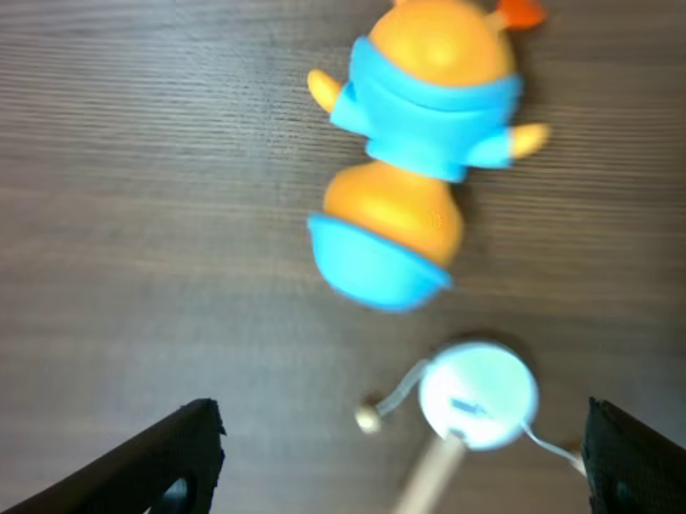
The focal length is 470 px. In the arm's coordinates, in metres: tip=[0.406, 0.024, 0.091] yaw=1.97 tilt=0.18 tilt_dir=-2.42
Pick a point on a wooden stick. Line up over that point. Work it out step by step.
Wooden stick: pixel (438, 464)
Where the gripper would land: (413, 304)
Offset right in the picture ≈ 0.012 m
Offset up in the picture ≈ -0.088 m
Picture right, in the arm's axes = (cos(yaw), sin(yaw)) = (cos(1.97), sin(1.97)) = (-0.389, 0.921)
Picture up, in the arm's axes = (-sin(yaw), cos(yaw)) = (-0.921, -0.389)
Move = offset right × picture right + offset up × picture up = 0.012 × (-0.389, 0.921) + (-0.088) × (-0.921, -0.389) = (0.076, 0.045) m
Goal = tip + move = (0.406, 0.024) + (0.076, 0.045) = (0.482, 0.069) m
Length of the move = √(0.076² + 0.045²) = 0.088 m
Lined up to begin with (within 0.02 m)? 0.088 ≥ 0.02, so no
